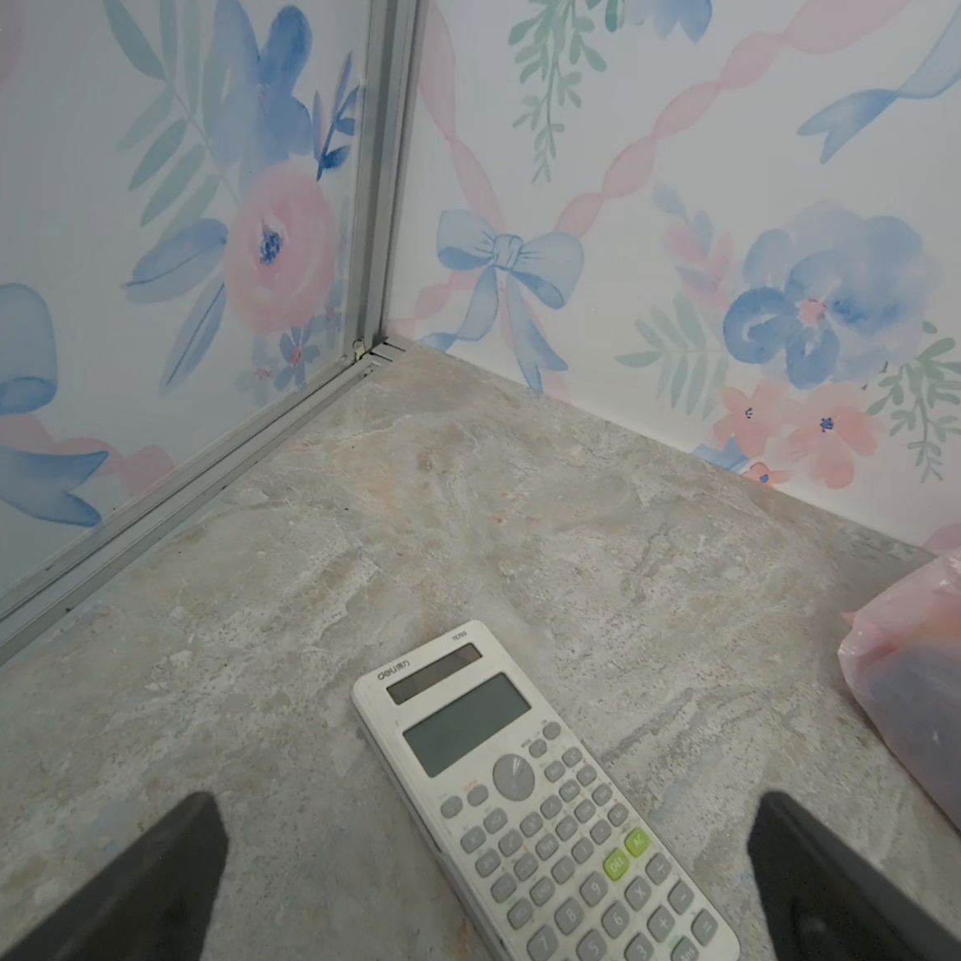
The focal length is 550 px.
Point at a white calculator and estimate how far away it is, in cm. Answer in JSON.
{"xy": [585, 903], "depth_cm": 20.5}
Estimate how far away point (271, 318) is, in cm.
44.7
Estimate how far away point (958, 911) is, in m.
0.255
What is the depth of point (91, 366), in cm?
30.4
